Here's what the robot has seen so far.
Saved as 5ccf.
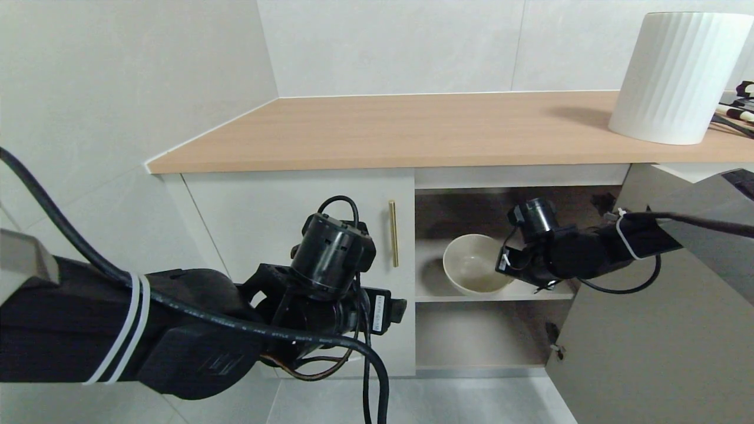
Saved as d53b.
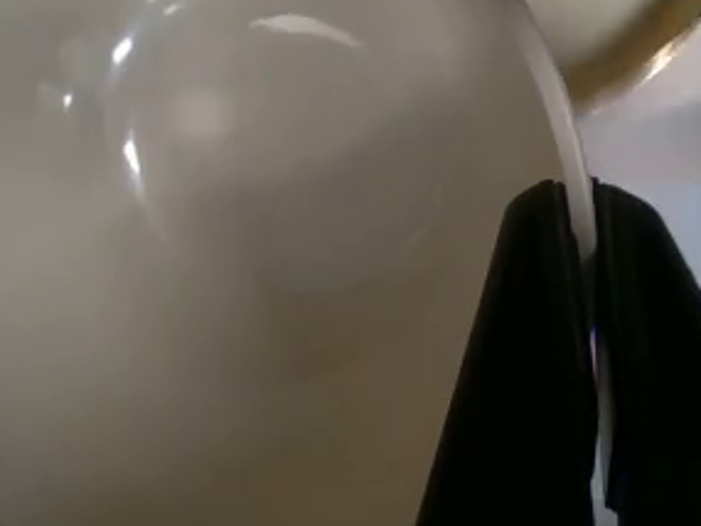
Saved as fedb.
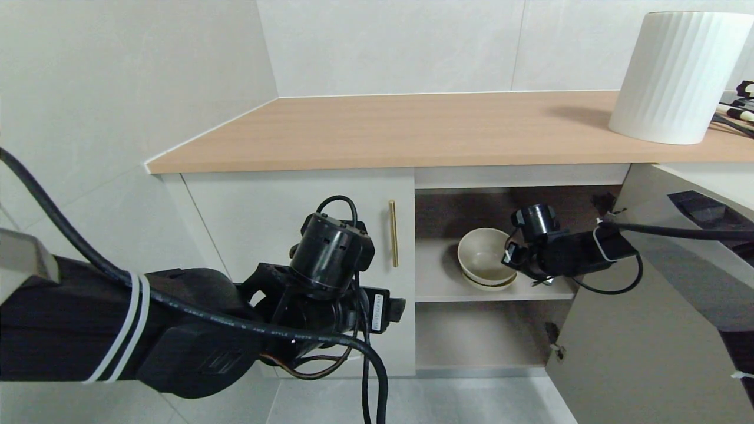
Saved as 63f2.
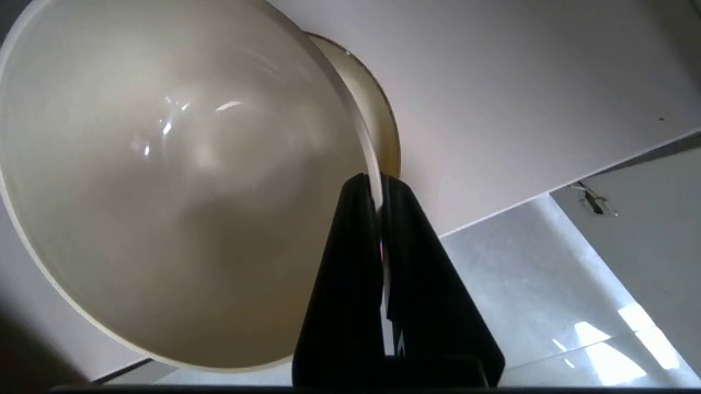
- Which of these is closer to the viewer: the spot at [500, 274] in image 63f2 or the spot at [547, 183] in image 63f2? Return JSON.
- {"value": "spot at [547, 183] in image 63f2"}
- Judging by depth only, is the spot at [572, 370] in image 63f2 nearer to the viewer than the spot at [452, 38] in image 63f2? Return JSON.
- {"value": false}
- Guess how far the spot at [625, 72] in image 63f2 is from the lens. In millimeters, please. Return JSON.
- {"value_mm": 172}
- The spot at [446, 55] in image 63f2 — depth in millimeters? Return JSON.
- {"value_mm": 192}
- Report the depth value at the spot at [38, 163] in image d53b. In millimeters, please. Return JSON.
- {"value_mm": 197}
